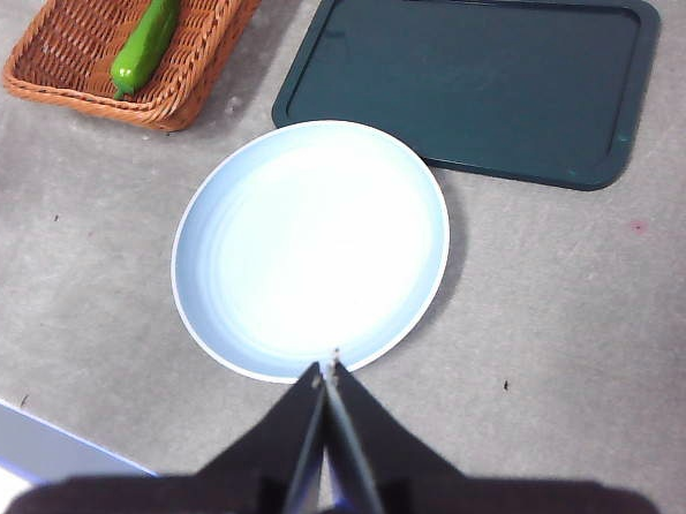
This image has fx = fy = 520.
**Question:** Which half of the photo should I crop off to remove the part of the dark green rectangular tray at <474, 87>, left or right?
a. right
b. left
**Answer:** a. right

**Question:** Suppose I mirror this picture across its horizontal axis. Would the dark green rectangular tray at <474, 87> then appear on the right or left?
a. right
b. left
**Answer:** a. right

